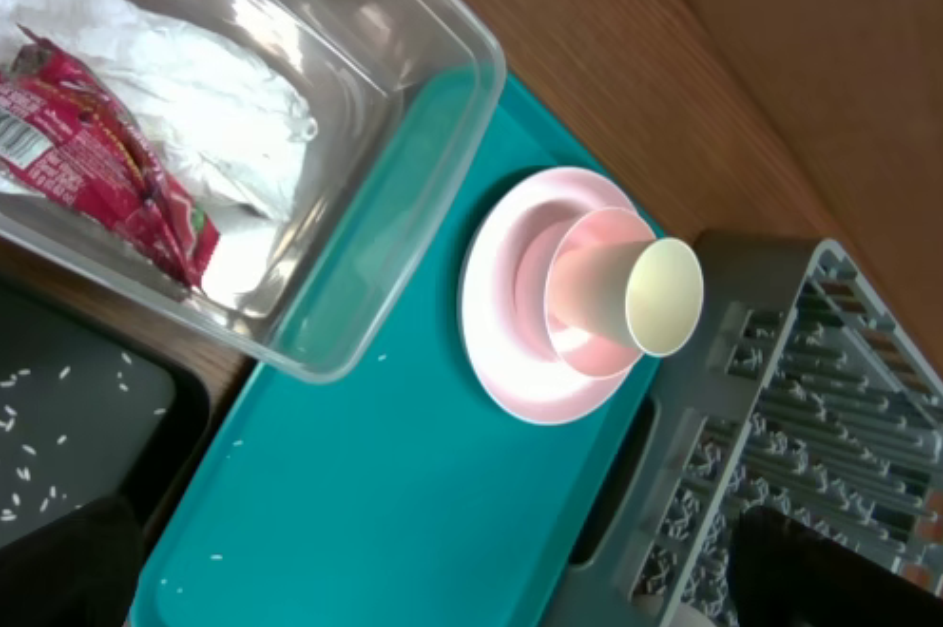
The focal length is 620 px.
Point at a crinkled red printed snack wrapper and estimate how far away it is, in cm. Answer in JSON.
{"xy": [52, 122], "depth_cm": 24.6}
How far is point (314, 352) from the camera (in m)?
0.301
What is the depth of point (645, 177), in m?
0.512
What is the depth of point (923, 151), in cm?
53.2
